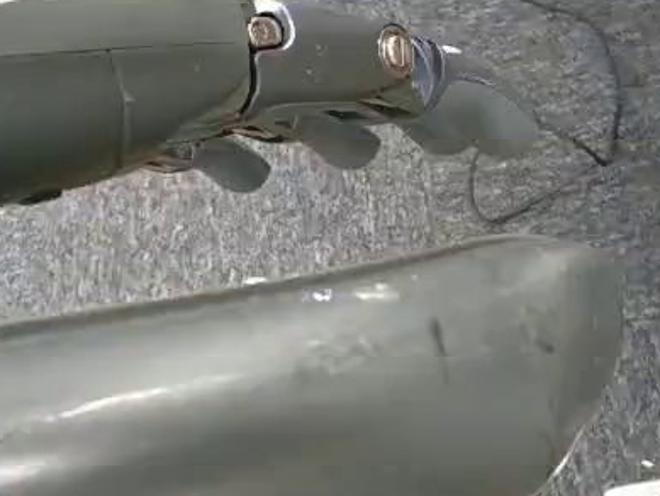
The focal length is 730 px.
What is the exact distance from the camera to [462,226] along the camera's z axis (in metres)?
0.64

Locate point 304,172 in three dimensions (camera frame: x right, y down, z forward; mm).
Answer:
(-23, -70, 706)

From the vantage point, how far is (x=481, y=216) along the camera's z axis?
638mm

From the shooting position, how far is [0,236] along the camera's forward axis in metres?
0.76

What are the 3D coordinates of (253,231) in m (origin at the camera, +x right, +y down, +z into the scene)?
(-0.070, -0.014, 0.691)

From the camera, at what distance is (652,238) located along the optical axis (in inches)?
23.12

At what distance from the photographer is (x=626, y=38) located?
682mm

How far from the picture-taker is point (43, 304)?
2.324ft

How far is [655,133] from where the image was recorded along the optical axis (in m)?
0.63

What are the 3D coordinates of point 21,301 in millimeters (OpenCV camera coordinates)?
(-297, 53, 715)

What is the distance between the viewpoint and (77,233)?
737 millimetres

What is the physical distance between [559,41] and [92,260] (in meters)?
0.49

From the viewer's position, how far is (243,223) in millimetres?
698
